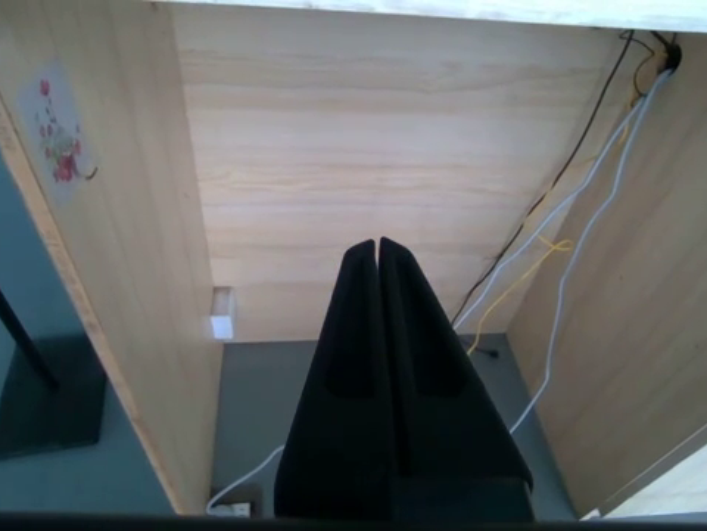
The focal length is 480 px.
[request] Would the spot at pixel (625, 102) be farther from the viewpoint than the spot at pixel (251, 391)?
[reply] no
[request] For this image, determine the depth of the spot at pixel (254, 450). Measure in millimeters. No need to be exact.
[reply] 1010
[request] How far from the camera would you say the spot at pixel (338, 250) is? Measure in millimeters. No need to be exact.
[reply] 1006
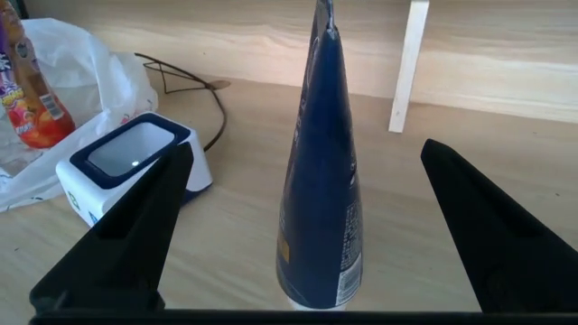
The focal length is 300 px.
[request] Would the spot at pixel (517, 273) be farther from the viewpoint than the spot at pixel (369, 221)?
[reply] no
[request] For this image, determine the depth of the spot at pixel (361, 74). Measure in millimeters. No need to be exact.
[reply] 460
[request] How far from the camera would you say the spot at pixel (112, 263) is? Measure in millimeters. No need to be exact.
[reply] 67
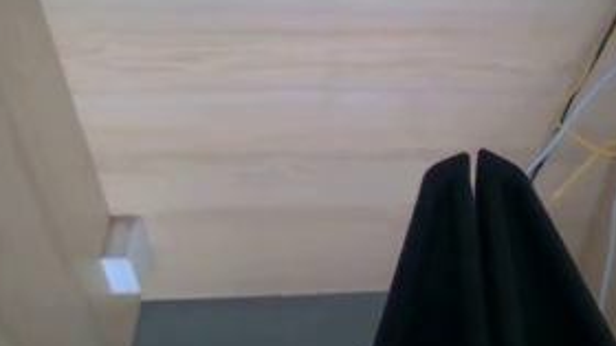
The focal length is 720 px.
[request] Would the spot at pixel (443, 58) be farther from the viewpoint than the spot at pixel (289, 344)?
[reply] no
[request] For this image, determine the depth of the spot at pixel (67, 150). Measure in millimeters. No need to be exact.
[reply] 941
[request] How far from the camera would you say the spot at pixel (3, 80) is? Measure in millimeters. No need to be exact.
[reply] 785
